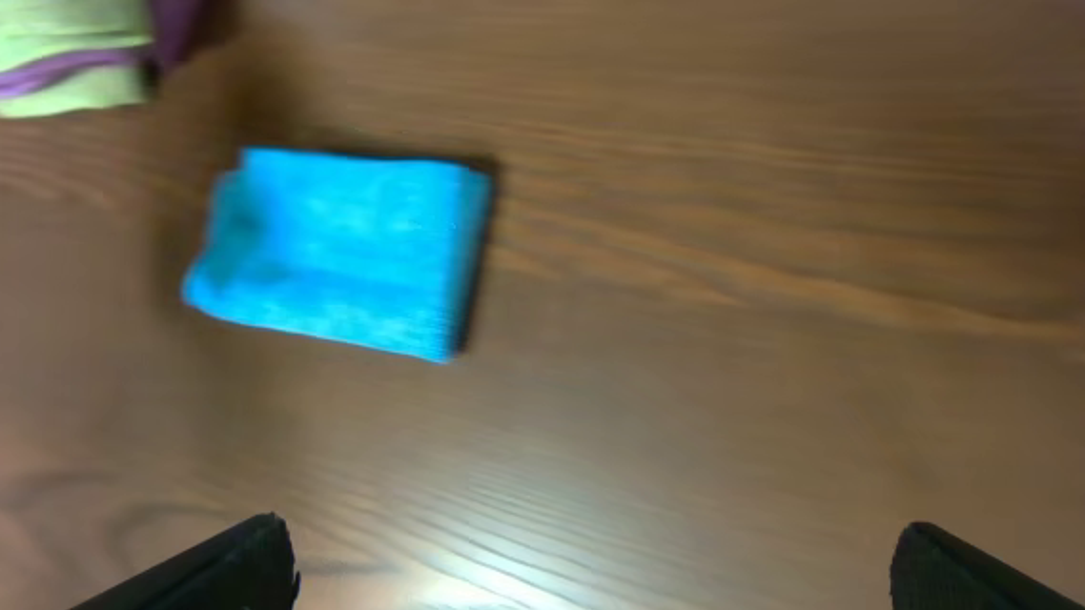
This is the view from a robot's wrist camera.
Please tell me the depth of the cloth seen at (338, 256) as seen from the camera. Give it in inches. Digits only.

13.7

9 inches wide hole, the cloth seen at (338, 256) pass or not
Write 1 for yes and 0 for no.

1

